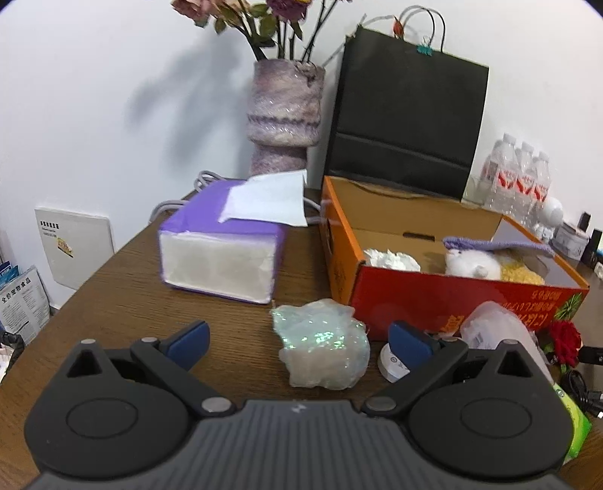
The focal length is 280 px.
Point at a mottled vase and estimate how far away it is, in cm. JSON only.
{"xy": [283, 114], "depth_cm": 40.9}
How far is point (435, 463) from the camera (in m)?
0.039
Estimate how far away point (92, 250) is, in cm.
72.1
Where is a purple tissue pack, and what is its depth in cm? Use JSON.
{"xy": [233, 257], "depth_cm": 21.5}
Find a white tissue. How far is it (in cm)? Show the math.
Location: (273, 198)
Edge pixels: (227, 198), (302, 198)
Apparent size = 302 - 227 = 75 px
Actual size ≈ 6.8 cm
Distance from the camera = focal length · actual size / apparent size = 280 · 6.8 / 75 = 25.4 cm
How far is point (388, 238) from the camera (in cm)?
39.9
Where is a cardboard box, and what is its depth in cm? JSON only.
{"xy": [365, 216], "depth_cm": 40.0}
